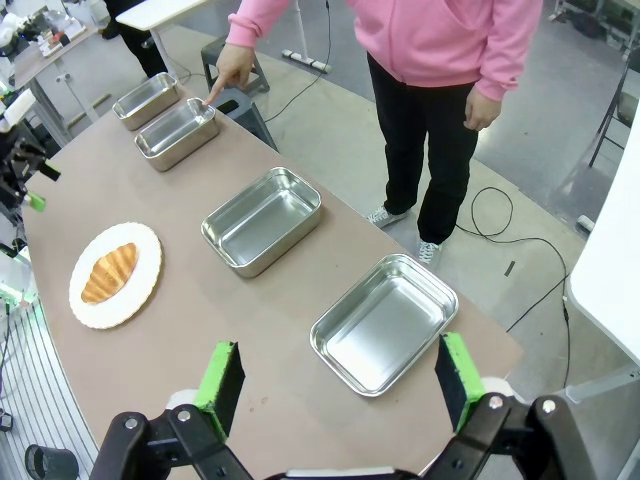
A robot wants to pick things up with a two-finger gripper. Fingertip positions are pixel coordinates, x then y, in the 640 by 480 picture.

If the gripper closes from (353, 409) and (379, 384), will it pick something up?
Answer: No

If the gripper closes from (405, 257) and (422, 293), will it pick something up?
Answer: No

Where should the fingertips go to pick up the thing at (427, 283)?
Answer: [[422, 329], [445, 344]]

